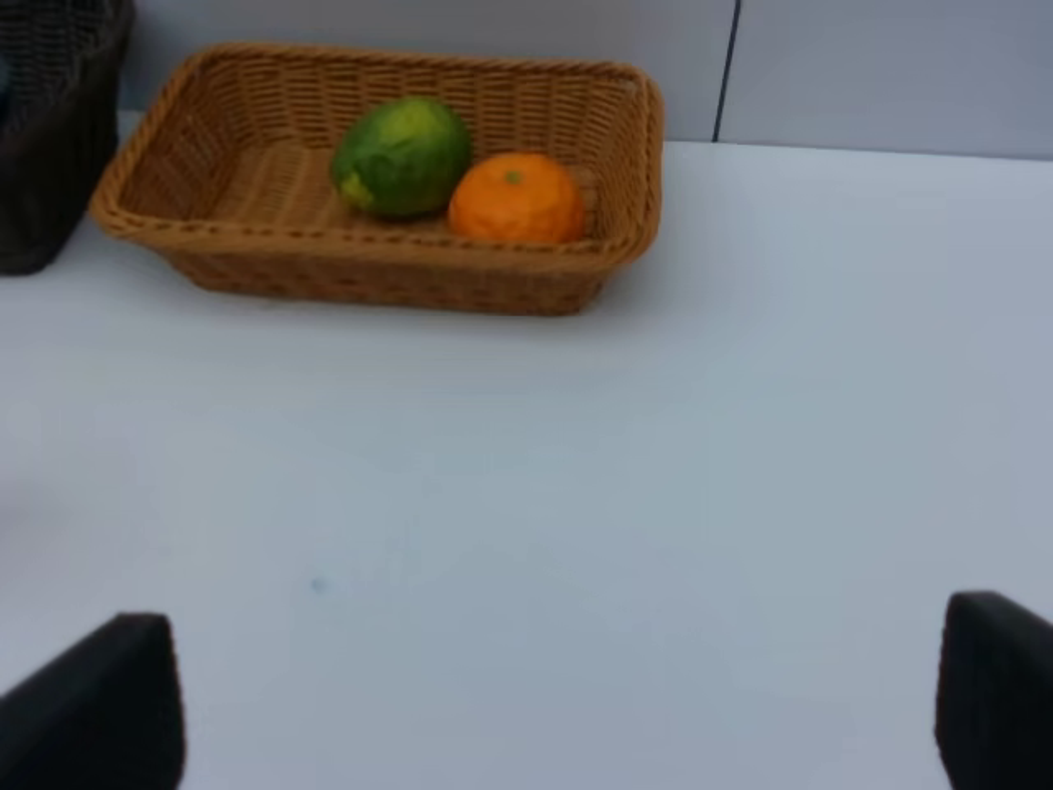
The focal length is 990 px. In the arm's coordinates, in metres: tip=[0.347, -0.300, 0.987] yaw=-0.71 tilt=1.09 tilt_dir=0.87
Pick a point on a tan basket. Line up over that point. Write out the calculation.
Tan basket: at (380, 277)
Going straight down, the gripper lands: below the picture
Offset right in the picture ≈ -0.083 m
Offset up in the picture ≈ 0.342 m
Picture right, in the arm's axes = (cos(yaw), sin(yaw)) = (cos(-0.71), sin(-0.71)) = (0.758, -0.652)
Picture up, in the arm's axes = (-sin(yaw), cos(yaw)) = (0.652, 0.758)
Move = offset right · picture right + offset up · picture up = -0.083 · (0.758, -0.652) + 0.342 · (0.652, 0.758) = (0.160, 0.313) m
New position = tip + move = (0.347, -0.300) + (0.160, 0.313) = (0.507, 0.013) m
Distance to move = √(0.160² + 0.313²) = 0.352 m
Lined up already (within 0.02 m)? 0.352 ≥ 0.02, so no
